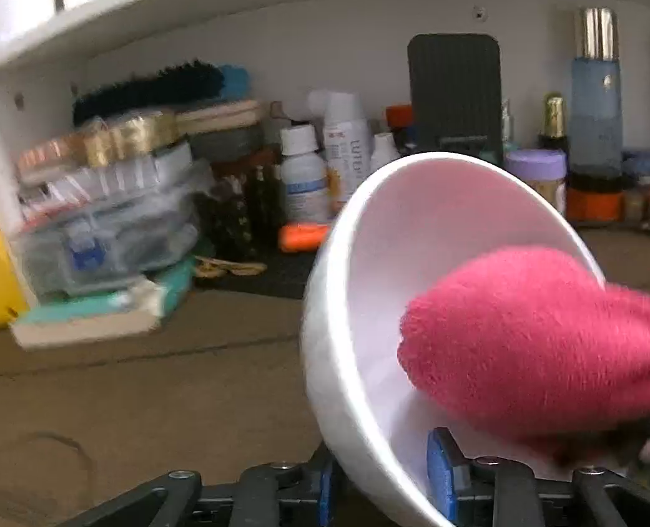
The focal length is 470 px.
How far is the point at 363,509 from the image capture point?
15.4 centimetres

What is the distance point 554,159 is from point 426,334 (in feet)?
0.82

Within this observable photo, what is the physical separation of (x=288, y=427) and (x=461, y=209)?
122 mm

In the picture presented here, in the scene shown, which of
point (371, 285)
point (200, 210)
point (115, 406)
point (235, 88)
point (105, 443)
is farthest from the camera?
point (235, 88)

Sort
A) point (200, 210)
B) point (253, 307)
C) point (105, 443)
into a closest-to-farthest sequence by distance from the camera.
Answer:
1. point (105, 443)
2. point (253, 307)
3. point (200, 210)

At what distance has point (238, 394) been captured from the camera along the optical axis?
0.23m

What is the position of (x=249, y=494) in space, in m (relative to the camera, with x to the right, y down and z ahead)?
(-0.016, 0.045, 0.084)

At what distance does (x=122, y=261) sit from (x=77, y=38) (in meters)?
0.19

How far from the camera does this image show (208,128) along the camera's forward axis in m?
0.39

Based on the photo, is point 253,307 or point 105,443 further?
point 253,307

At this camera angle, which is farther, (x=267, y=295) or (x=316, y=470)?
(x=267, y=295)

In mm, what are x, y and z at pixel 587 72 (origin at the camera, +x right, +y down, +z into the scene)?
(239, -194, 368)

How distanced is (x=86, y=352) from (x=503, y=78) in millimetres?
435

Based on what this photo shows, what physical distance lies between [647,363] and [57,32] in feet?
1.25

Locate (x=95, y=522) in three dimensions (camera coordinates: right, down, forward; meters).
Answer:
(-0.044, 0.045, 0.069)

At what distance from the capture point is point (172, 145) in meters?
0.34

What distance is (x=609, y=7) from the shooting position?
0.37 meters

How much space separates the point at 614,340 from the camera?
9.7cm

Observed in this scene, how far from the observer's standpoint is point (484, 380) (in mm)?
107

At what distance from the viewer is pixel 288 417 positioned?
208 millimetres

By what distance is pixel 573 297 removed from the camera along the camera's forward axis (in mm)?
106

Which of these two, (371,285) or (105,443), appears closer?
(371,285)

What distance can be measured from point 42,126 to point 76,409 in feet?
0.95
